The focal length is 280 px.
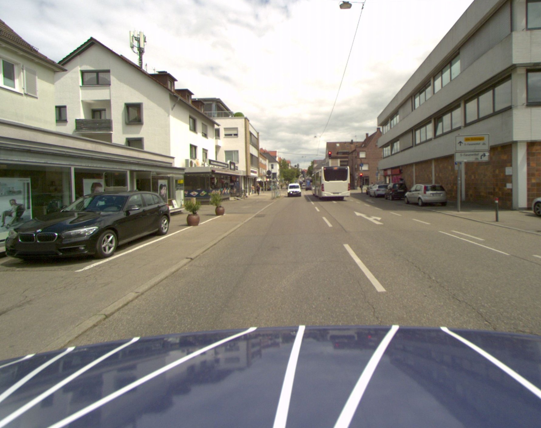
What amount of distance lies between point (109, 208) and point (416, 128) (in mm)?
27723

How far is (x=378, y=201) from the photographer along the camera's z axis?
2494 cm

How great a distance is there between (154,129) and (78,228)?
17865mm

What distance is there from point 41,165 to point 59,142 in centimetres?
172

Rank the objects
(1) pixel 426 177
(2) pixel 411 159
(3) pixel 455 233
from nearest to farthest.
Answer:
(3) pixel 455 233
(1) pixel 426 177
(2) pixel 411 159

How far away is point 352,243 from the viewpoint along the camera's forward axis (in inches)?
297

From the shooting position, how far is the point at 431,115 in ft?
68.6

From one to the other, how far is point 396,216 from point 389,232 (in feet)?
16.9

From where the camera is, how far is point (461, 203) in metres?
18.1

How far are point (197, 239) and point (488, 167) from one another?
16365 mm

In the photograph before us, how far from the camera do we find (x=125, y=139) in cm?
2246

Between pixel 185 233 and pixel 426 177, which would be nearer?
pixel 185 233

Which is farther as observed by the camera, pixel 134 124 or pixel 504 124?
pixel 134 124

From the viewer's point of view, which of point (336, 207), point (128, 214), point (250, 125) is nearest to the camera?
point (128, 214)

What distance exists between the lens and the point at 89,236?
624cm

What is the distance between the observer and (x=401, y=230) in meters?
9.37

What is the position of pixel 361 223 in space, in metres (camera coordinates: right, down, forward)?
(3.85, 0.39, 11.19)

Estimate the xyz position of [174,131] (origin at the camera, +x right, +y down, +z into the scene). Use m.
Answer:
(-7.50, -6.62, 22.64)

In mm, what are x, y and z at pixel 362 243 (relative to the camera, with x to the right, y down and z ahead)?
(2570, 805, 7465)

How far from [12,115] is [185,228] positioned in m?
9.94

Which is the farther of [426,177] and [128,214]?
[426,177]

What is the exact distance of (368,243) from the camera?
24.5ft

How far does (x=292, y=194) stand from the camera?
35.9 metres
